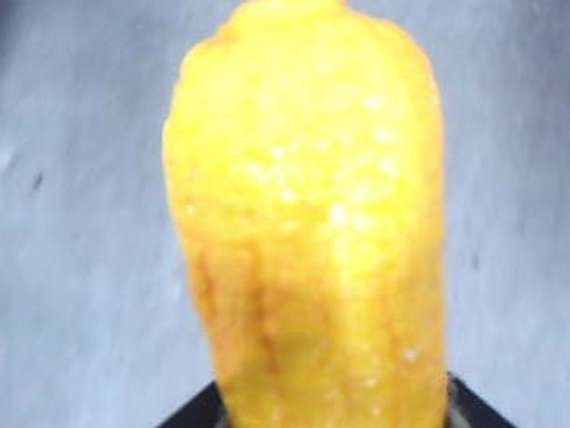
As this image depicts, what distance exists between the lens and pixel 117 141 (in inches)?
12.92

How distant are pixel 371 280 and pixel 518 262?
0.677 ft

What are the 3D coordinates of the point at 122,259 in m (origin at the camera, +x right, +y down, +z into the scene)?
(-0.073, 0.021, 0.328)

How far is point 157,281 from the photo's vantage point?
12.86 inches

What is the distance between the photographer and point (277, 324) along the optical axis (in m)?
0.12

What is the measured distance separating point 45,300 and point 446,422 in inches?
9.47

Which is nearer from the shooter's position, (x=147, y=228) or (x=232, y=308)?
(x=232, y=308)

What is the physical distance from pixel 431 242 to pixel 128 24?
9.46 inches

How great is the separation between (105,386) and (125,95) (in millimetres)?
131

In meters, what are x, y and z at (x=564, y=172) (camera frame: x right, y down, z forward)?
(0.121, -0.018, 0.301)

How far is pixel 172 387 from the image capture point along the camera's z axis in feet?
1.07

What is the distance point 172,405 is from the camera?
0.33 m

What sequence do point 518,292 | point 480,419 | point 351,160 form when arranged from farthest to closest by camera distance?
point 518,292, point 480,419, point 351,160

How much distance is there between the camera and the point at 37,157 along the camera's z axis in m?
0.33

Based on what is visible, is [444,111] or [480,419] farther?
[444,111]

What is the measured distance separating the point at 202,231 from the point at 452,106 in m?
0.21

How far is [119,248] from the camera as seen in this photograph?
12.94 inches

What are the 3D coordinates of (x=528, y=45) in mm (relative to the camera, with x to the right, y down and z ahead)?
(105, -73, 304)

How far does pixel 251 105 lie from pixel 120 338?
0.780 feet

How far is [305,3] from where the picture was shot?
0.400ft

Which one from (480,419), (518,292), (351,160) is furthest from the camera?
(518,292)

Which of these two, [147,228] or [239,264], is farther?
[147,228]

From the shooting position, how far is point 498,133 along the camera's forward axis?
12.02 inches
